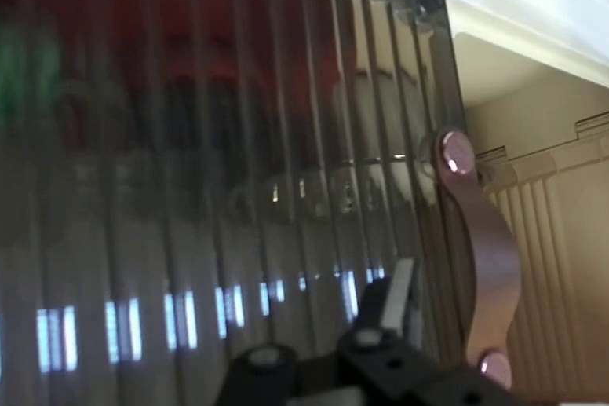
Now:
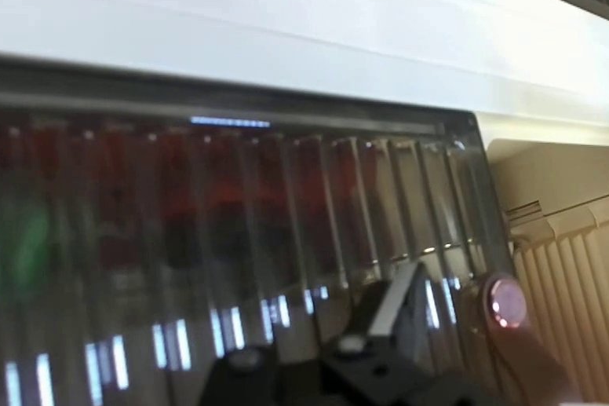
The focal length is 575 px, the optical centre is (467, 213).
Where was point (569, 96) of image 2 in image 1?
[533, 10]
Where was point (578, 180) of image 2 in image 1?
[542, 127]
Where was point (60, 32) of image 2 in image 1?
out of view
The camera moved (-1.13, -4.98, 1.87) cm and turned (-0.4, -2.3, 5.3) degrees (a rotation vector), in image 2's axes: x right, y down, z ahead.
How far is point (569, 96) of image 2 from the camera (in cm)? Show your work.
Same point in image 1: (533, 10)
Lens distortion: small
Corrected for the turn = (533, 10) rotated by (0.4, 2.3, -5.3) degrees = (537, -2)
Disparity in y = -2 - 96 = -98 px
Pixels from centre = -2 - 213 = -215 px
Depth = (focal length * move down - pixels from centre * move ahead) / disparity = (575 * (-4.98) - (-215) * 1.87) / (-98) = (-2863.5 - (-402.05)) / (-98) = -2461.45 / (-98) = 25.1 cm
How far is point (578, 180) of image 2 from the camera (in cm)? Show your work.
Same point in image 1: (542, 127)
Lens distortion: small
Corrected for the turn = (542, 127) rotated by (0.4, 2.3, -5.3) degrees = (557, 115)
Disparity in y = 115 - 180 = -65 px
Pixels from centre = 115 - 213 = -98 px
Depth = (focal length * move down - pixels from centre * move ahead) / disparity = (575 * (-4.98) - (-98) * 1.87) / (-65) = (-2863.5 - (-183.26)) / (-65) = -2680.24 / (-65) = 41.2 cm
